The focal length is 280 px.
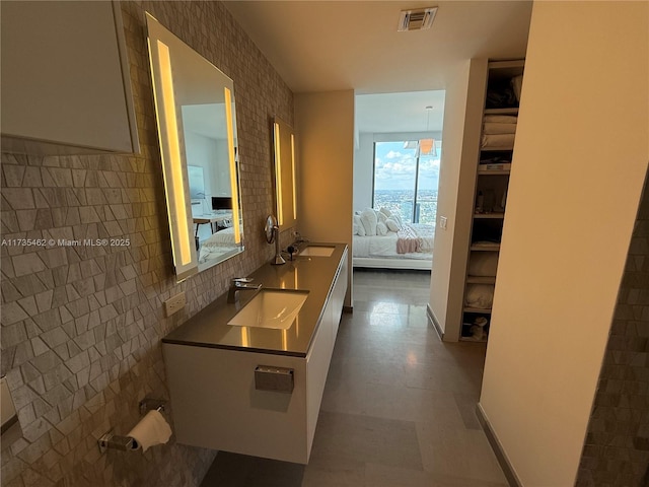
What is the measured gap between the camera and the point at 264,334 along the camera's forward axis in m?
1.23

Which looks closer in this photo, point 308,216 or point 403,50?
point 403,50

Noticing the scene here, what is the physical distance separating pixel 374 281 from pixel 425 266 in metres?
1.02

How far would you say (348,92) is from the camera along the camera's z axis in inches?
117

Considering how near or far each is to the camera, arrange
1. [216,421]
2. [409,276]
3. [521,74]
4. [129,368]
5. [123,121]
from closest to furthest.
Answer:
1. [123,121]
2. [129,368]
3. [216,421]
4. [521,74]
5. [409,276]

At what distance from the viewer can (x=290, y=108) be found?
297 cm

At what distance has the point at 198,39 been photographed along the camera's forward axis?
134 centimetres

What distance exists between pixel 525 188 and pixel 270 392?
1.57 metres

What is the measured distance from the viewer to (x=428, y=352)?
8.61ft

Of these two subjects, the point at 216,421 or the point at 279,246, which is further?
the point at 279,246

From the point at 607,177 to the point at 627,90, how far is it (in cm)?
27

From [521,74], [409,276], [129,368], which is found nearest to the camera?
[129,368]

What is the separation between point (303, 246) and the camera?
3.14 metres

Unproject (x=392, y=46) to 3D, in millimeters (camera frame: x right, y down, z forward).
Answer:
(504, -1452, 2027)

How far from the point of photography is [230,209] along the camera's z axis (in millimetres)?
1625

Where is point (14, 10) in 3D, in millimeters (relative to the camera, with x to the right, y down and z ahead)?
(-514, -386, 457)

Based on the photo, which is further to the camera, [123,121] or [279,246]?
[279,246]

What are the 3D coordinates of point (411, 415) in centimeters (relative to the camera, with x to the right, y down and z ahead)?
(60, 119, 191)

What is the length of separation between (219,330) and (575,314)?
4.83ft

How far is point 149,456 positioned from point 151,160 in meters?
1.19

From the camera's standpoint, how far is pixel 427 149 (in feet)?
16.1

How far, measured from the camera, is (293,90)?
2.99 meters

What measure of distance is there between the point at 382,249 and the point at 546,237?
3702 mm
